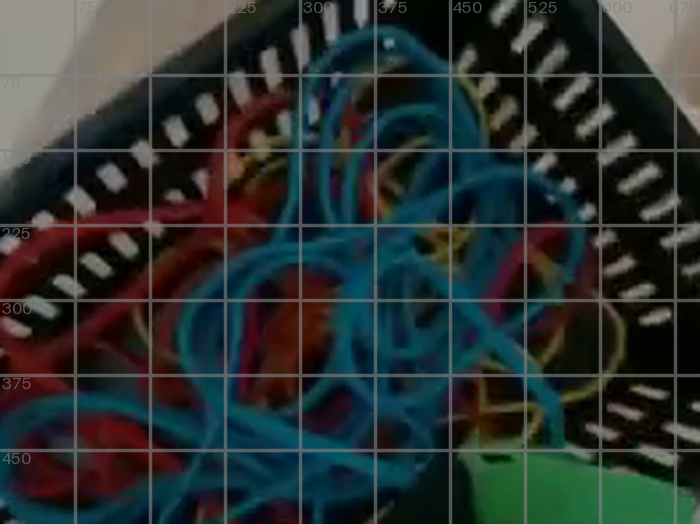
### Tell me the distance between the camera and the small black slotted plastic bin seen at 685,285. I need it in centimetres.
around 16.7 centimetres

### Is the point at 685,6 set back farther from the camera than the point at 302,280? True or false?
true

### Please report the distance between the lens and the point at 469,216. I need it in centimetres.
around 18.8 centimetres

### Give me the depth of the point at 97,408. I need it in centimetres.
around 16.8 centimetres

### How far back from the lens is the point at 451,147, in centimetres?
around 18.6 centimetres

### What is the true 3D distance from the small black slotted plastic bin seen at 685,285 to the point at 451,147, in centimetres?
around 5.6 centimetres

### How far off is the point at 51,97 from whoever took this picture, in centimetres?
around 19.8 centimetres

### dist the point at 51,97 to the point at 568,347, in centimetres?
around 12.7 centimetres

